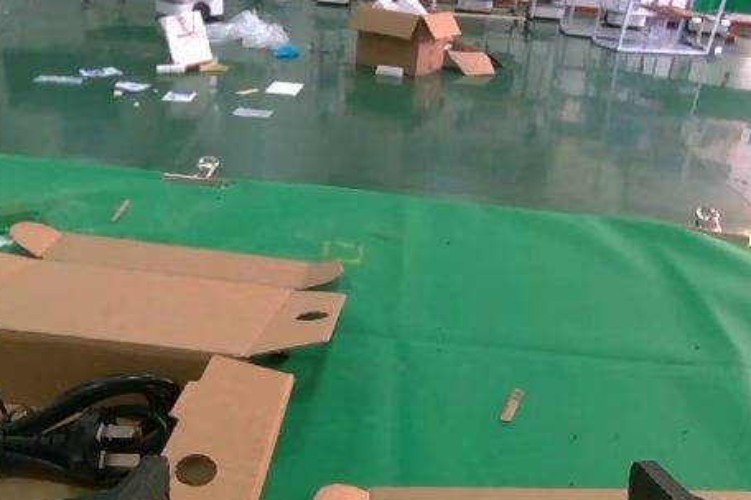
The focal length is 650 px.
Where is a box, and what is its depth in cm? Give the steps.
Location: (402, 40)
Opposite edges: (357, 37), (446, 46)
Apparent size = √((446 − 357)² + (46 − 37)²) = 89 px
True size ≈ 58.2 cm
Depth = focal length × true size / apparent size = 650 × 58.2 / 89 = 425.1 cm
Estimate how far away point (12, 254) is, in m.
0.572
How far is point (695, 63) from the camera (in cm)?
492.3
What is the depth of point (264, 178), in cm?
270.7
